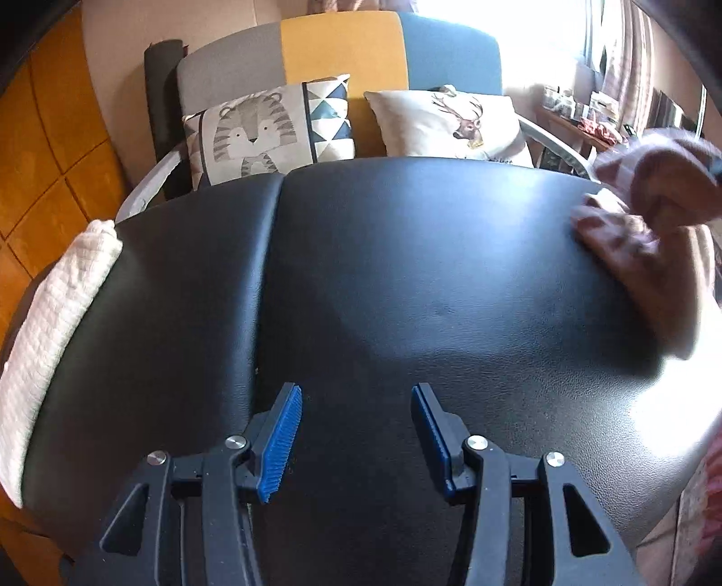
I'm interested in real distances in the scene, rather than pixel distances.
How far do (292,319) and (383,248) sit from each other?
11.1 centimetres

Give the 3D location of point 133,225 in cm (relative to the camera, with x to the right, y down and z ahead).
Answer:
(-38.9, -15.8, 35.6)

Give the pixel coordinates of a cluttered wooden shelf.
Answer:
[583,117]

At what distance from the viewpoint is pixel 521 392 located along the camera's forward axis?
168 mm

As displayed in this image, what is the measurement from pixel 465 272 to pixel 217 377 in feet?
0.747

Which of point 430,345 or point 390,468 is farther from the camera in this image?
point 430,345

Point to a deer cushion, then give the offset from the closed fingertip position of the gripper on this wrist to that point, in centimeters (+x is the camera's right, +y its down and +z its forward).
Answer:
(451, 122), offset (27.0, -57.2, 47.5)

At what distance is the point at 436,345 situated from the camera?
0.647ft

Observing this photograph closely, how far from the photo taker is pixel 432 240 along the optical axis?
0.868ft

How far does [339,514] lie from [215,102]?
3.338ft

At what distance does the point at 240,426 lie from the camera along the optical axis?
169 millimetres

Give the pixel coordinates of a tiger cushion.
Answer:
(258, 130)

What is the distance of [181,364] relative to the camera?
20.0cm

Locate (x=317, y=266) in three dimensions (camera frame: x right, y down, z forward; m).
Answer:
(-0.035, -0.046, 0.254)

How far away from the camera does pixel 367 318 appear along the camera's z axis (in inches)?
8.50

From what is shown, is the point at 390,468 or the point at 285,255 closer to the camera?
the point at 390,468

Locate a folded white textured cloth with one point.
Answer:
(49, 324)

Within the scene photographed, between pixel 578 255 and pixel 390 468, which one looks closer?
pixel 390 468

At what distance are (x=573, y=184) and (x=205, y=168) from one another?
0.912 m

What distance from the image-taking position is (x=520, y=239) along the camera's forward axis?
263mm

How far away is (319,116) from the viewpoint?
0.612 metres
